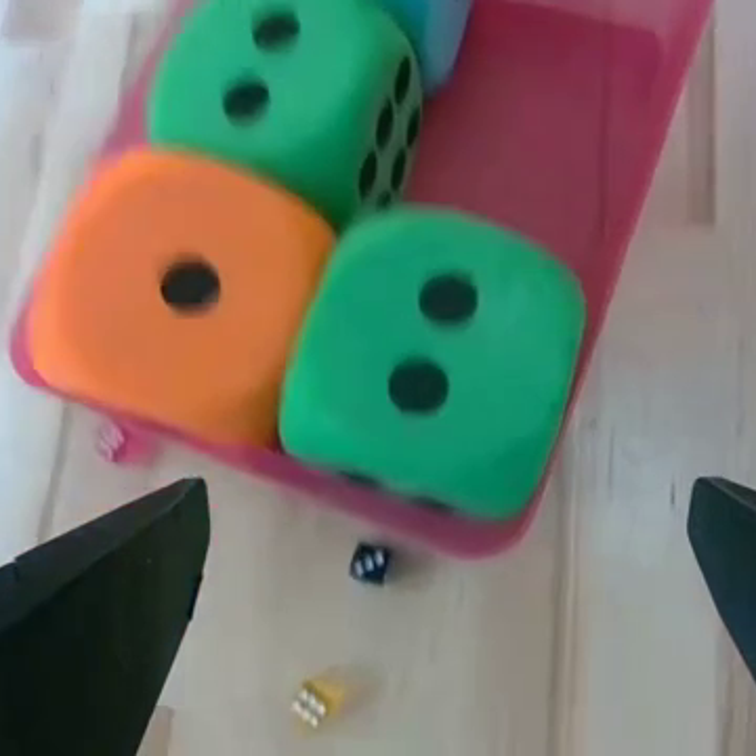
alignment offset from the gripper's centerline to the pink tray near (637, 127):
Right by 9.3 centimetres, up by 6.0 centimetres.
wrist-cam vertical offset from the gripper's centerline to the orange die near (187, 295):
Up by 1.1 centimetres.
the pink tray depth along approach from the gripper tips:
21.0 centimetres.
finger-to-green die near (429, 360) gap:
8.5 centimetres.
